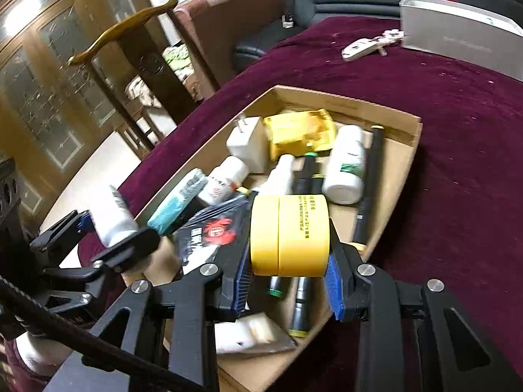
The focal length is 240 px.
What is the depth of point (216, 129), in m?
0.34
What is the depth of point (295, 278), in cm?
17.3
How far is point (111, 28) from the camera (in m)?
0.47
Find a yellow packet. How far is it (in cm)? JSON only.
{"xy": [300, 133], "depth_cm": 24.8}
